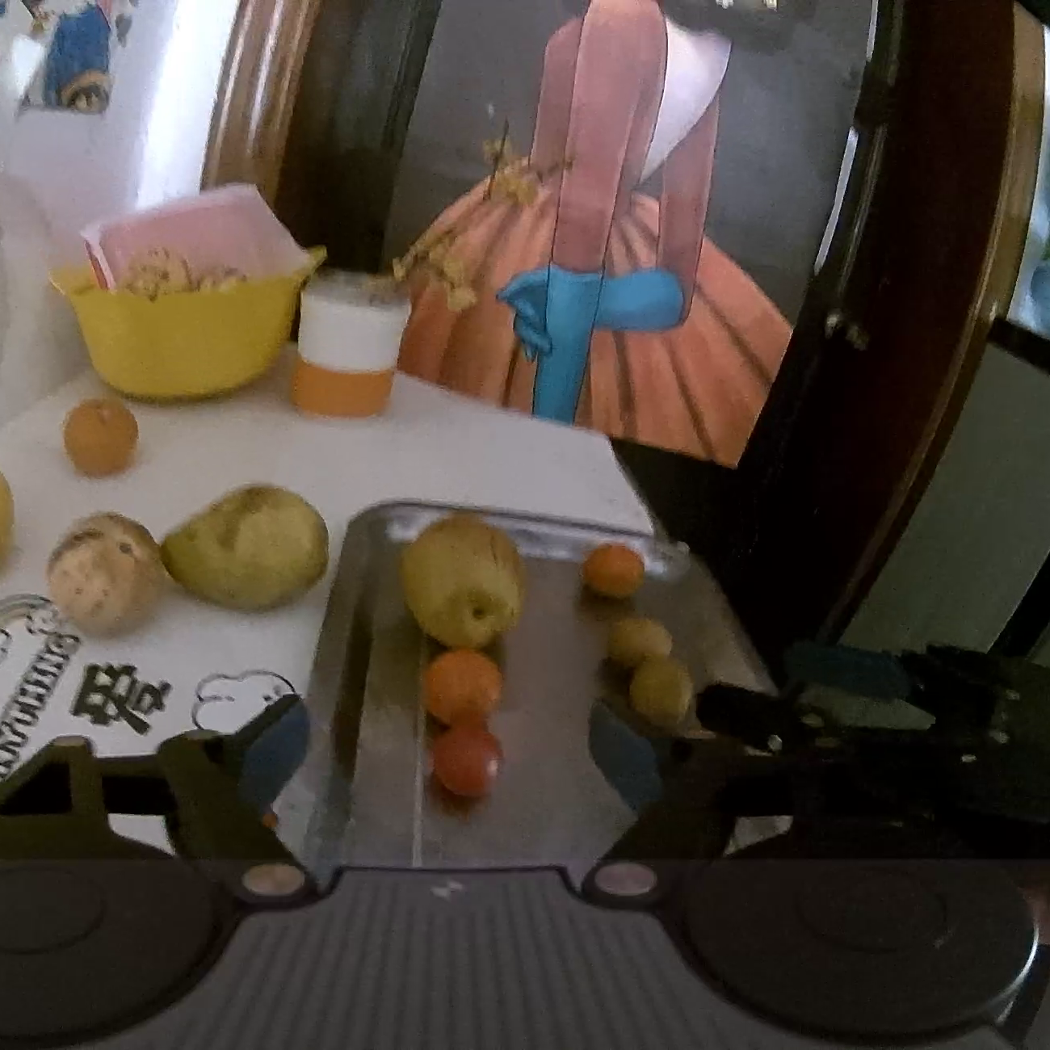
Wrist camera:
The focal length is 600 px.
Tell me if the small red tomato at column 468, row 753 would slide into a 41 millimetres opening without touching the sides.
yes

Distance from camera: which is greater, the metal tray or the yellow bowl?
the yellow bowl

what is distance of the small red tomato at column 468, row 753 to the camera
about 193 millimetres

